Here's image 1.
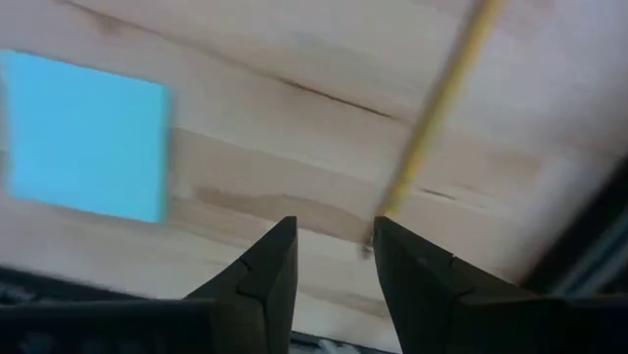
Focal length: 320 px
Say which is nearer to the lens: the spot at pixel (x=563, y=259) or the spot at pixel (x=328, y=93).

the spot at pixel (x=328, y=93)

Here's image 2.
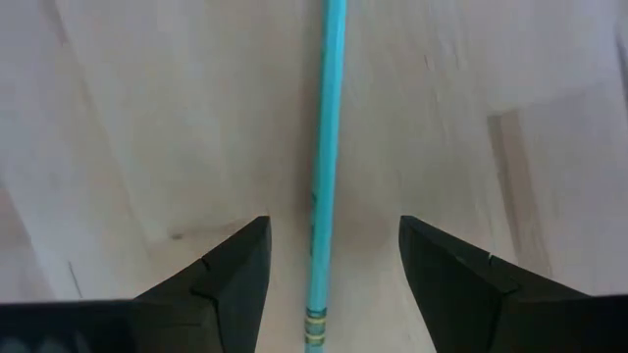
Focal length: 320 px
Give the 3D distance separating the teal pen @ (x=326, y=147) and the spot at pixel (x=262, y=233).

4.0 cm

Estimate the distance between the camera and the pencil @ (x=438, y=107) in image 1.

15.8 cm

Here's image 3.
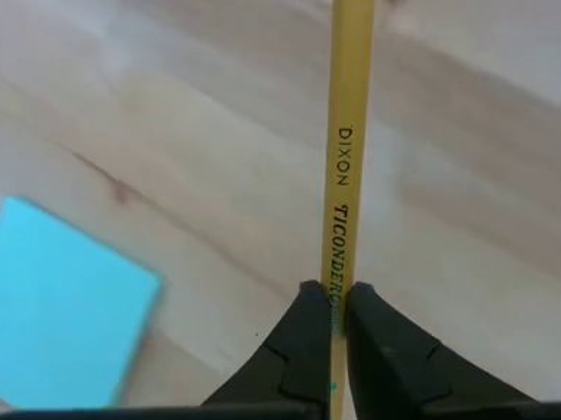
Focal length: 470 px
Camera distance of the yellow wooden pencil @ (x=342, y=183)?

9.3 cm

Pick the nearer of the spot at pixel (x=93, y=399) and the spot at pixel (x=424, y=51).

the spot at pixel (x=424, y=51)

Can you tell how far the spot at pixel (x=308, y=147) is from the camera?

15.6 cm

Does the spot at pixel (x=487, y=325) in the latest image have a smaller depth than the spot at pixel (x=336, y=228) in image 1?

yes

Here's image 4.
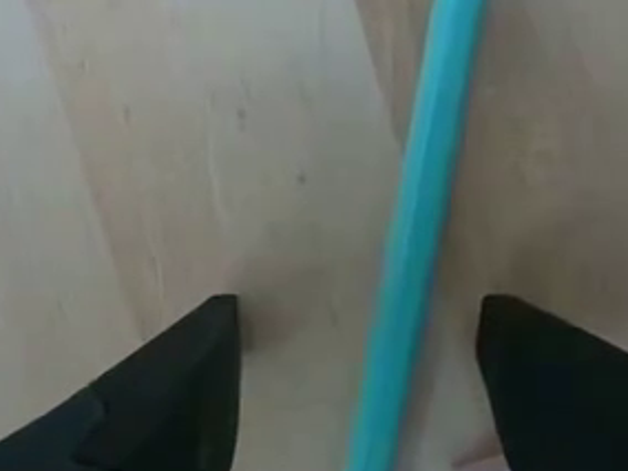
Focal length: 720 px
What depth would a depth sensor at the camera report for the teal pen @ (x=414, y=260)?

9.6 cm

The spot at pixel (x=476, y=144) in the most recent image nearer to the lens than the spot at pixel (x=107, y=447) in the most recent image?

no

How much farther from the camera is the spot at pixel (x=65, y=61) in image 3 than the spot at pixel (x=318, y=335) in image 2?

6.3 cm

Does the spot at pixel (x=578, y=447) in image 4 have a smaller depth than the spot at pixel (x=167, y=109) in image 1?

yes

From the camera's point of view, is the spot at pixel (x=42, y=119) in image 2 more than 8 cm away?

yes

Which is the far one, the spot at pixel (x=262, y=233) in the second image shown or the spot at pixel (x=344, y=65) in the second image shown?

the spot at pixel (x=344, y=65) in the second image shown

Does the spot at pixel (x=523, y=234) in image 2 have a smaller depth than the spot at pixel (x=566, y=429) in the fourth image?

no

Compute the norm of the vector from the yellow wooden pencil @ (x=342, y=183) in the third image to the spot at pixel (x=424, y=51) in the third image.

6.9 cm

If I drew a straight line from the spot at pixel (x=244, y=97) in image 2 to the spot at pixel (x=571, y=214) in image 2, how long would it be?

12.3 cm

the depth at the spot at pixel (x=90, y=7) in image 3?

18.0 cm

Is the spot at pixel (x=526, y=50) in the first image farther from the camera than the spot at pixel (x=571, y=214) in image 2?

yes

